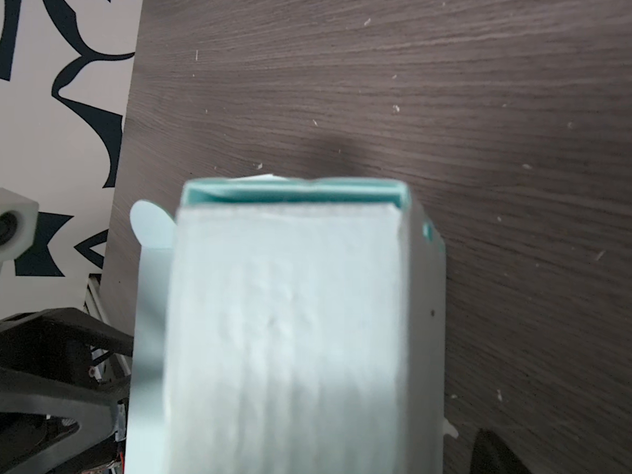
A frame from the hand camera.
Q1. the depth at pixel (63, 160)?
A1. Approx. 62.5 cm

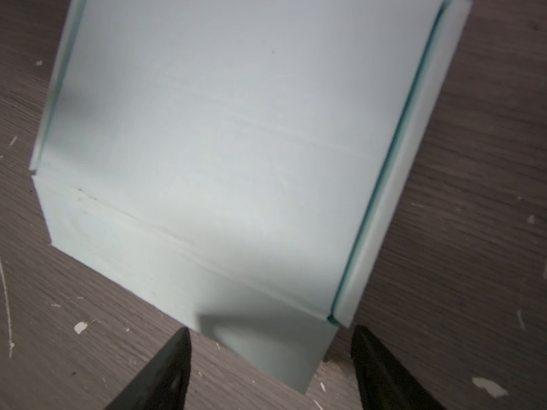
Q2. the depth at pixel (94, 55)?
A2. Approx. 9.8 cm

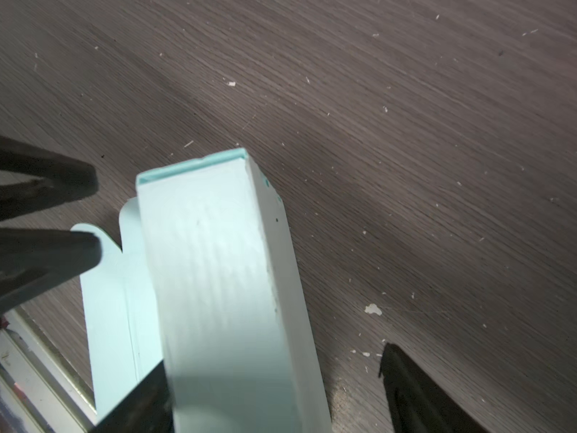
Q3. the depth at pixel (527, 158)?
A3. Approx. 15.4 cm

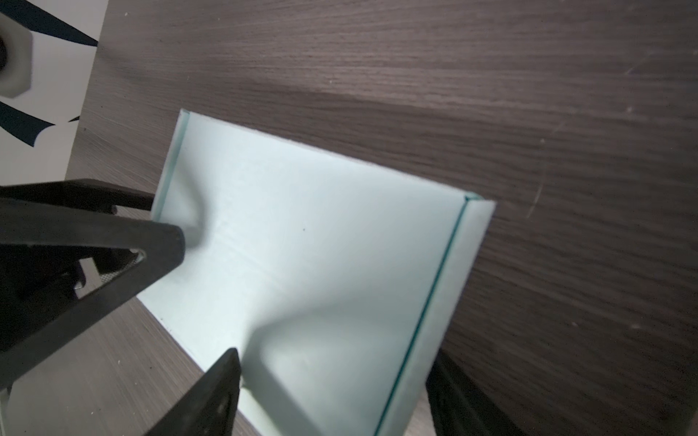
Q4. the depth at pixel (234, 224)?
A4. Approx. 10.3 cm

